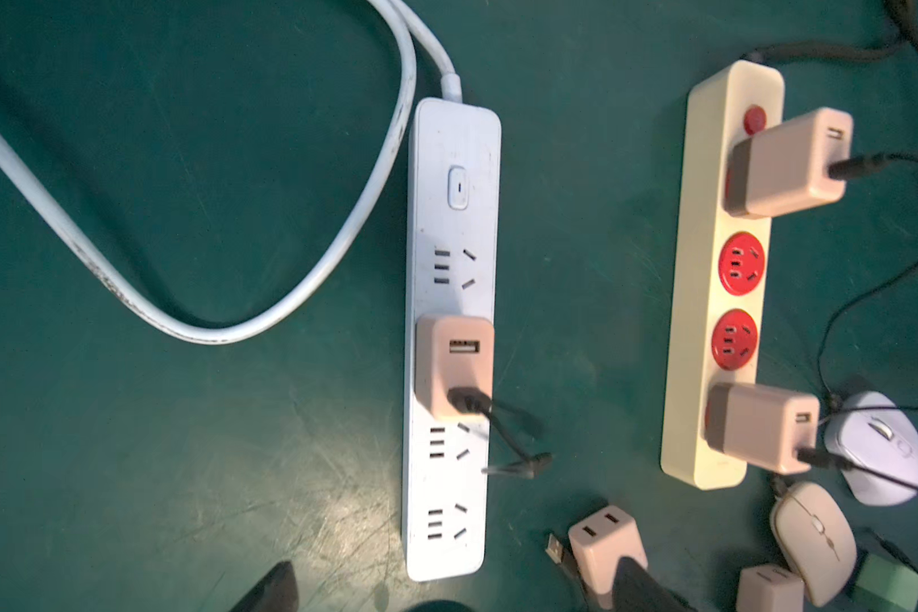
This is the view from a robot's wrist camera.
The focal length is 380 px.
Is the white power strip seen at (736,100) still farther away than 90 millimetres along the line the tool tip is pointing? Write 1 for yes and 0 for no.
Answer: 1
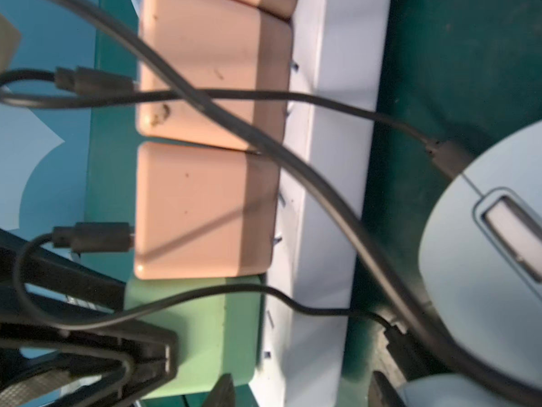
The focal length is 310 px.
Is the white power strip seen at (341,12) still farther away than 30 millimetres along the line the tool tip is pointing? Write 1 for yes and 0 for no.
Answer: 1
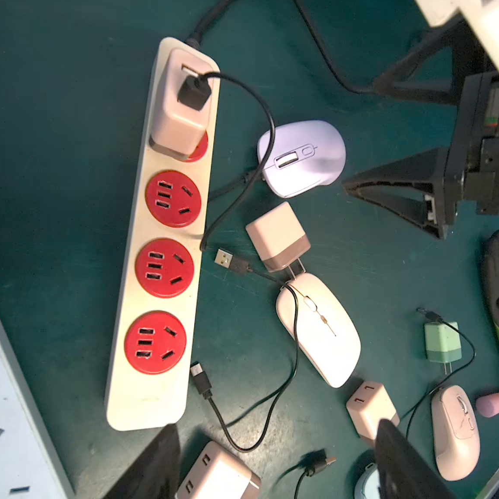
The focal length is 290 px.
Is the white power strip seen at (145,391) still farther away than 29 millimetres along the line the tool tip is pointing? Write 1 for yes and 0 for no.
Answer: 1
